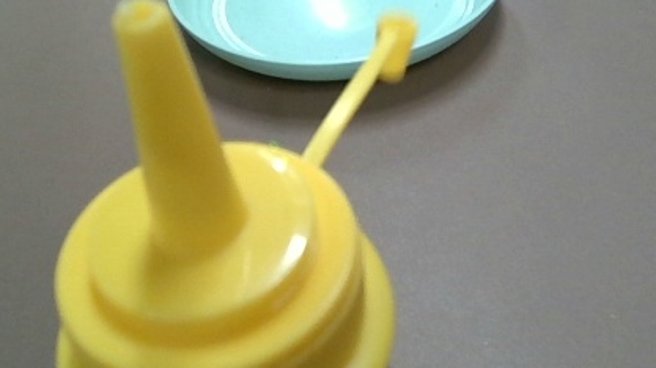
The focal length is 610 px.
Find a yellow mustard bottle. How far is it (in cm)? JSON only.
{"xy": [225, 305], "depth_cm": 7.7}
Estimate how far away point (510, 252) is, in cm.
24.2
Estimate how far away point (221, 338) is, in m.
0.078
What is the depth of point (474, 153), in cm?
27.9
